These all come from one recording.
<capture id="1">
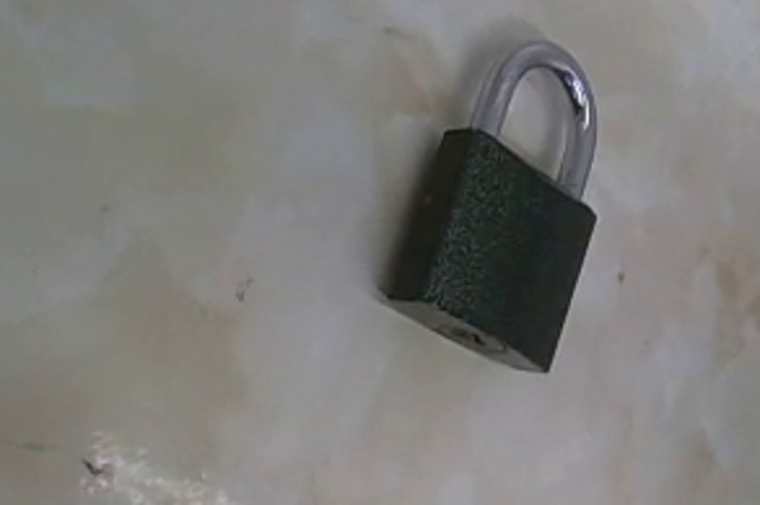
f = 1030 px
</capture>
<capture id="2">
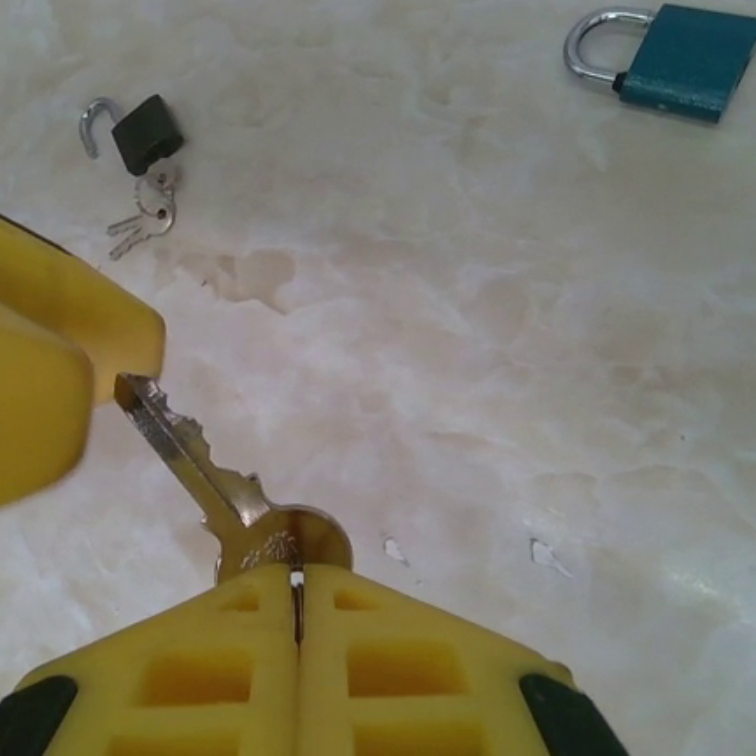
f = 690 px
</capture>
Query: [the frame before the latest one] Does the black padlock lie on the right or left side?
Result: Right.
